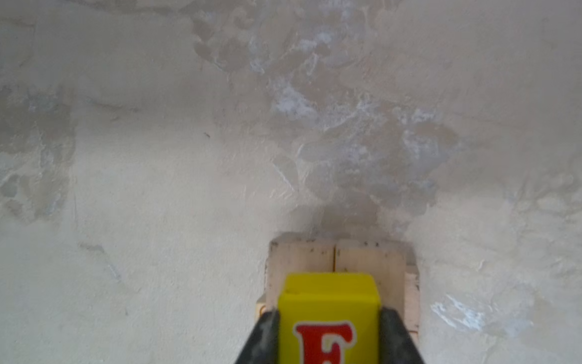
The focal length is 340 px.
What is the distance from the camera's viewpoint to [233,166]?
0.643 feet

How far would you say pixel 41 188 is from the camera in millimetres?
231

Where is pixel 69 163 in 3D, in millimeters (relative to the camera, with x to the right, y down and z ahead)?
(-135, -13, 225)

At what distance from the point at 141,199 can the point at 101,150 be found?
4.0 cm

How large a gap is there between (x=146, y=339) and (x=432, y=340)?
0.514ft

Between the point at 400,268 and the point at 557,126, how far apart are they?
0.11 m

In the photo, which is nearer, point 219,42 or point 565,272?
point 565,272

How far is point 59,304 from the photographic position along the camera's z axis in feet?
0.75

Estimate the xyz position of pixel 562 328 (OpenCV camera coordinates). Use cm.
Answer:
(12.7, 6.4, 15.3)

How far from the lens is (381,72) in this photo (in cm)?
17.2

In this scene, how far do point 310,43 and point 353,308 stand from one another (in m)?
0.14

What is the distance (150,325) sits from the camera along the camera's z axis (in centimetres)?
21.1

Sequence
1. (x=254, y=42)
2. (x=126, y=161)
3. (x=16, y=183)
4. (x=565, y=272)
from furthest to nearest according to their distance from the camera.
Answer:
(x=16, y=183) → (x=126, y=161) → (x=254, y=42) → (x=565, y=272)

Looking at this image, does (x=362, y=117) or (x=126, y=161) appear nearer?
(x=362, y=117)

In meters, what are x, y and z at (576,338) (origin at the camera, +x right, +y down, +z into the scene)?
(0.133, 0.068, 0.151)

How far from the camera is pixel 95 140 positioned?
0.723ft

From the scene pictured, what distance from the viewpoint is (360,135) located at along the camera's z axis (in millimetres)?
176

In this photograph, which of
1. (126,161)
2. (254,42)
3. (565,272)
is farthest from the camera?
(126,161)

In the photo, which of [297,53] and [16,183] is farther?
[16,183]

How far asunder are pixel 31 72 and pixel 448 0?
0.26 m

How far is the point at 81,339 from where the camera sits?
22.4cm

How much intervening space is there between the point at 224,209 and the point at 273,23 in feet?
0.34

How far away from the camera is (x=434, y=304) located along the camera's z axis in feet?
0.55
